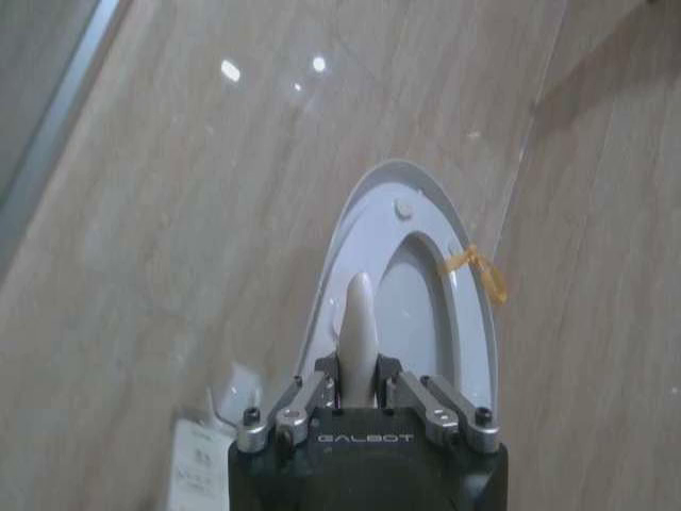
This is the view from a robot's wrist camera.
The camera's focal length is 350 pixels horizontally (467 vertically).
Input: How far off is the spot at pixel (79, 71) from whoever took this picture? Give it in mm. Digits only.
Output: 635
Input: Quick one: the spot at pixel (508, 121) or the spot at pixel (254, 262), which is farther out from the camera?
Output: spot at pixel (508, 121)
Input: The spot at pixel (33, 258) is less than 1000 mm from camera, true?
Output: Yes.
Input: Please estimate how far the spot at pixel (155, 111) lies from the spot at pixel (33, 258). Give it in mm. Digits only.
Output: 294
